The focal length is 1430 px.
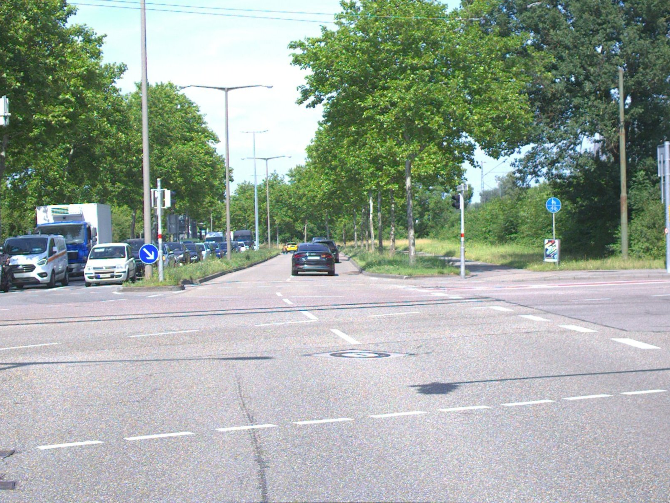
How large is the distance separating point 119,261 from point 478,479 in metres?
43.3

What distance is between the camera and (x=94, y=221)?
60.9 metres

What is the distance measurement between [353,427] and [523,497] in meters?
2.94

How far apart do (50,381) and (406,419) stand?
4.41m

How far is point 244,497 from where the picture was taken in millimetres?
8063

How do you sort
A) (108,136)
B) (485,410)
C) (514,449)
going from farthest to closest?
(108,136) → (485,410) → (514,449)

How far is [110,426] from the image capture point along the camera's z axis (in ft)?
35.7

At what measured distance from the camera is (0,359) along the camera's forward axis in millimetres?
16795

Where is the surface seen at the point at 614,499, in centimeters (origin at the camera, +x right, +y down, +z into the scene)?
(157, 138, 804)

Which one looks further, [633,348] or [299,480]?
[633,348]

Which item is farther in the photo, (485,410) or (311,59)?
(311,59)

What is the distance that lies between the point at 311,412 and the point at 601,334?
9141 mm

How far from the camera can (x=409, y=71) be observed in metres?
57.9

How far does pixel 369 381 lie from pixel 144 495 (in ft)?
19.8

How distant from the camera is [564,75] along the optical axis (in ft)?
194

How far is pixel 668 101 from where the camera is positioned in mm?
64794

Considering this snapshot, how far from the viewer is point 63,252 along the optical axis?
52.1m

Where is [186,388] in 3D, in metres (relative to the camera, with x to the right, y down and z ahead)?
(-1.41, 1.29, 13.60)

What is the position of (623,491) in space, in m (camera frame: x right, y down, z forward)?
(1.67, 1.38, 8.34)

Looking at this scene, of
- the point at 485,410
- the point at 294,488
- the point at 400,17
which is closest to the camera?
the point at 294,488

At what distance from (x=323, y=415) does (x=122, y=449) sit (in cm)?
228

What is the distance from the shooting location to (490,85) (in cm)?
5749

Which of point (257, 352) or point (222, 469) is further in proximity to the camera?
point (257, 352)
